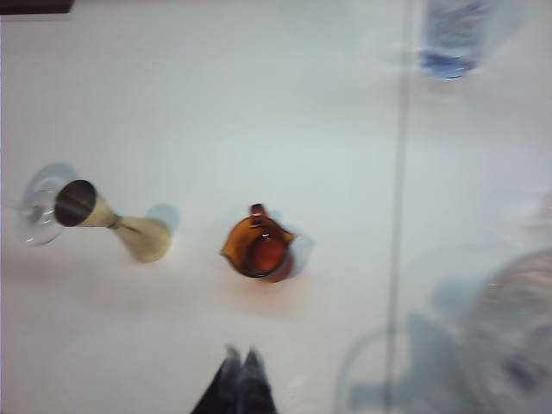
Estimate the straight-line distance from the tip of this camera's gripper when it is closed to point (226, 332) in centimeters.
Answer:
32.3

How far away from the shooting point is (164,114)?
0.518 m

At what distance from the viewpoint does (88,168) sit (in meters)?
0.510

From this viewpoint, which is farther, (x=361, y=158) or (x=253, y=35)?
(x=253, y=35)

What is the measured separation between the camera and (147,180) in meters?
0.486

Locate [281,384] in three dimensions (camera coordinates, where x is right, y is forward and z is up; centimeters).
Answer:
(0.1, 37.4, -16.9)

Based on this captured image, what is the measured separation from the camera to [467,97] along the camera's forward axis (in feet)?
1.454

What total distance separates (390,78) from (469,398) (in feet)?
1.137

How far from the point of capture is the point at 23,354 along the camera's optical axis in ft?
1.444

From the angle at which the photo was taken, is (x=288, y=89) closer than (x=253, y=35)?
Yes

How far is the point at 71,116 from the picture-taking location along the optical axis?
548 millimetres

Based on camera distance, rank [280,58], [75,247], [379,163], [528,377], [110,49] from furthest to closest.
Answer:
[110,49]
[280,58]
[75,247]
[379,163]
[528,377]

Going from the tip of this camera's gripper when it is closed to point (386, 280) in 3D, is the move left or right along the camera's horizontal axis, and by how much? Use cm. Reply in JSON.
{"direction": "right", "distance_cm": 11.3}

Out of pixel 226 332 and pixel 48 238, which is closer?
pixel 226 332

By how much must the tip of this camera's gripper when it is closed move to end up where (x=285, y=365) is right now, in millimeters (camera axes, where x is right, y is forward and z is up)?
(13, 283, -116)

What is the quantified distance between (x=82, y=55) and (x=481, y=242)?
59.0 centimetres

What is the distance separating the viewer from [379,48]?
49.0cm

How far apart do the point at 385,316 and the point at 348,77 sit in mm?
285

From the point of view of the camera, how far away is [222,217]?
0.448 m

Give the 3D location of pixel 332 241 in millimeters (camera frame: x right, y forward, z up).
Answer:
(54, 412, -38)

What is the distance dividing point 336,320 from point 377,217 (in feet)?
0.372

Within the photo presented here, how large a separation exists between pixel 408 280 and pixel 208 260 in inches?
8.30

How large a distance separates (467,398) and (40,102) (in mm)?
641

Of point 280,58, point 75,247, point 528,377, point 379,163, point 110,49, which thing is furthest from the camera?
point 110,49

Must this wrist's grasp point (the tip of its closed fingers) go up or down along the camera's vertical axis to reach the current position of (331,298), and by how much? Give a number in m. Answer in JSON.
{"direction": "down", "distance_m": 0.056}

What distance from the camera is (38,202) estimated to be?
501 millimetres

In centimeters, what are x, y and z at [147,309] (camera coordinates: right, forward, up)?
(-14.6, 42.8, -11.2)
